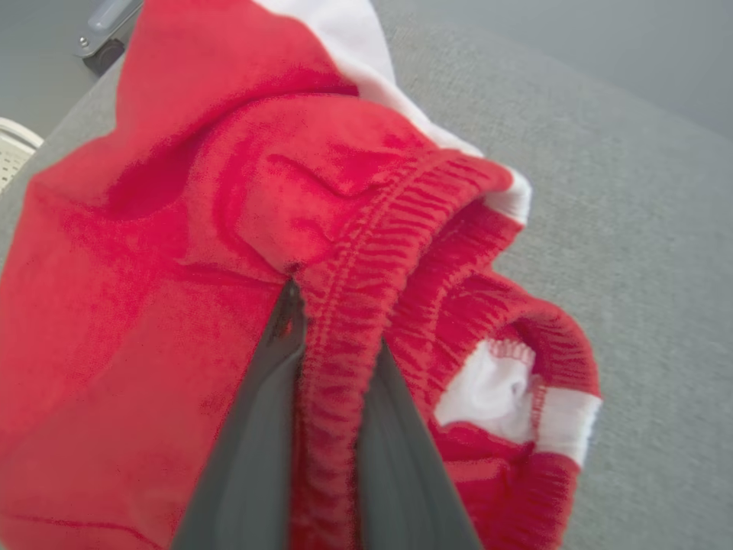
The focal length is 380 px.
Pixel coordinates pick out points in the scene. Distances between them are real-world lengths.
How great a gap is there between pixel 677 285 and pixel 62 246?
0.873 feet

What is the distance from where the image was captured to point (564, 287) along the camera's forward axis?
170mm

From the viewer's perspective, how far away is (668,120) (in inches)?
8.99

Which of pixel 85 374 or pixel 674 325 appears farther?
pixel 674 325

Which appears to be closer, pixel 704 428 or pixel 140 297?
pixel 140 297

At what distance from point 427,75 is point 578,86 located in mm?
92

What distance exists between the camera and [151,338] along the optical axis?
0.424 ft

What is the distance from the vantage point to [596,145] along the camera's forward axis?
20.7cm

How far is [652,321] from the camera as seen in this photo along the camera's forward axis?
0.554 feet

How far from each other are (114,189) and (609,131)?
0.818 feet

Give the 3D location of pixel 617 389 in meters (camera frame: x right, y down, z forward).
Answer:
(0.099, 0.045, 0.156)

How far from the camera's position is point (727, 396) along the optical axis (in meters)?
0.161

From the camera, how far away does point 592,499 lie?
0.465 ft

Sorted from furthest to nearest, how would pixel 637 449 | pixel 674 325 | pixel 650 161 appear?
1. pixel 650 161
2. pixel 674 325
3. pixel 637 449

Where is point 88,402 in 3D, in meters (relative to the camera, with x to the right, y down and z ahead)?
(-0.101, 0.047, 0.126)

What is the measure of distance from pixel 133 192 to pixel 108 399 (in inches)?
3.08

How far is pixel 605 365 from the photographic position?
6.28 inches

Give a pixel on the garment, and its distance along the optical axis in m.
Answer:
(148, 305), 0.133 m
